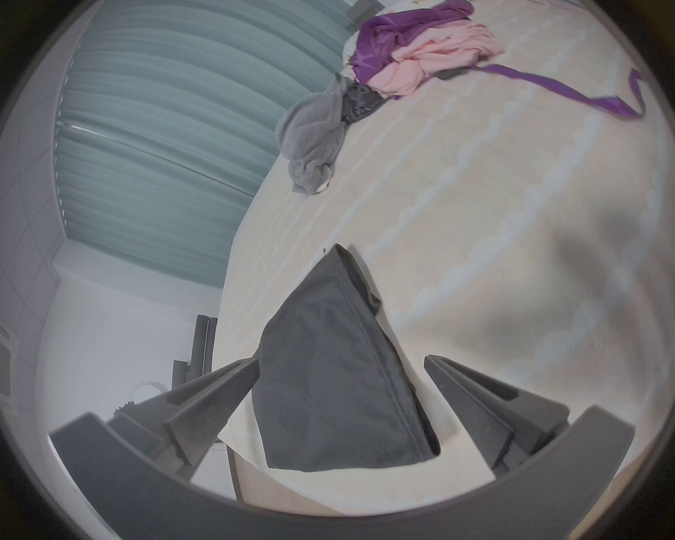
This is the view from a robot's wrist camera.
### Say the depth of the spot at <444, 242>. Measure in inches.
5.2

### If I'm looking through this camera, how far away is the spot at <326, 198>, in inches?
12.0

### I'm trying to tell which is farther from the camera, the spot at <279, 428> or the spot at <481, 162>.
spot at <279, 428>

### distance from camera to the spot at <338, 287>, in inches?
7.5

